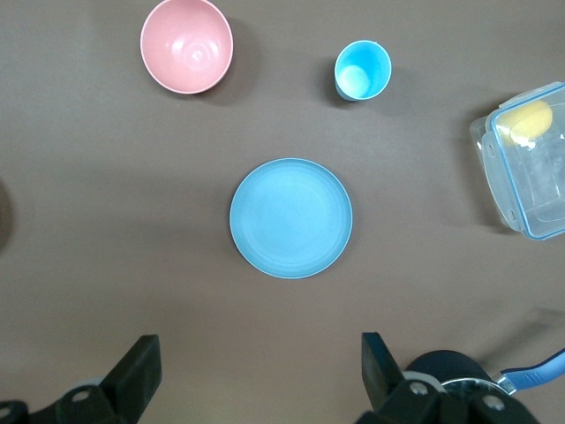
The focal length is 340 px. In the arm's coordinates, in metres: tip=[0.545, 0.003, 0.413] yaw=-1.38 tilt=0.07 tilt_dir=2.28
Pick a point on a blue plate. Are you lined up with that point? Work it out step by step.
Blue plate: pixel (291, 214)
Where the gripper would land: (290, 212)
Gap right in the picture ≈ 0.003 m
Gap up in the picture ≈ -0.003 m
Picture right, in the arm's axes = (cos(yaw), sin(yaw)) = (cos(-1.38), sin(-1.38)) = (0.190, -0.982)
Picture up, in the arm's axes = (-sin(yaw), cos(yaw)) = (0.982, 0.190)
Move = gap right × picture right + gap up × picture up = 0.003 × (0.190, -0.982) + (-0.003) × (0.982, 0.190) = (-0.002, -0.004) m
Target = tip + move = (0.545, 0.003) + (-0.002, -0.004) = (0.543, -0.001) m
Length of the move = √((-0.002)² + (-0.004)²) = 0.004 m
Lined up (within 0.02 m)? 0.004 < 0.02, so yes
